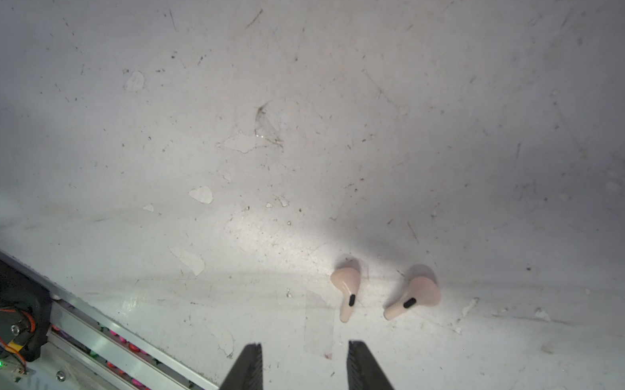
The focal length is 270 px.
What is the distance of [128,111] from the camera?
181 mm

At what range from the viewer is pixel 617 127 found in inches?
4.89

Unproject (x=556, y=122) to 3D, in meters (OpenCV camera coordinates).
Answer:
(0.112, -0.031, 0.129)

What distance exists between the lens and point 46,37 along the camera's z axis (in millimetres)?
190

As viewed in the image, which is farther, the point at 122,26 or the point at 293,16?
the point at 122,26

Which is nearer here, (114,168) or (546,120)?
(546,120)

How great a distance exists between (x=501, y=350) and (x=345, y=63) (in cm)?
16.6

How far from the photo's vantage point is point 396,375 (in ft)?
0.525

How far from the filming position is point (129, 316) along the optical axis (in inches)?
8.02

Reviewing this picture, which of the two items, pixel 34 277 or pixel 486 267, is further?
pixel 34 277

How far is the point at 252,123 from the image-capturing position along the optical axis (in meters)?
0.162

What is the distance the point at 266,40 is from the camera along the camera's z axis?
0.154 m

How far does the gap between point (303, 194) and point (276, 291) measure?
0.063 metres

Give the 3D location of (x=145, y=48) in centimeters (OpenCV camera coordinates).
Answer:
(-10.9, -8.9, 17.2)

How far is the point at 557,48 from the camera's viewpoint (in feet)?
0.412

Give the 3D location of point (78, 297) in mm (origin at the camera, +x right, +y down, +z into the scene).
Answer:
(-201, 83, 219)

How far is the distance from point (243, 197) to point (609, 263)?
18.9 cm

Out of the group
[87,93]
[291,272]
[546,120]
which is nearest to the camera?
[546,120]

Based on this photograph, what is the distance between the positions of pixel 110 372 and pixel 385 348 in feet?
0.778

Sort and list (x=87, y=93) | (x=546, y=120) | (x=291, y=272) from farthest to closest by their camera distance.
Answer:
(x=87, y=93) > (x=291, y=272) > (x=546, y=120)

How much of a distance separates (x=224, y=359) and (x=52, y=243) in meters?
0.173

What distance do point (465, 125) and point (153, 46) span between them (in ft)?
0.623

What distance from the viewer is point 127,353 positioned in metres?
0.215
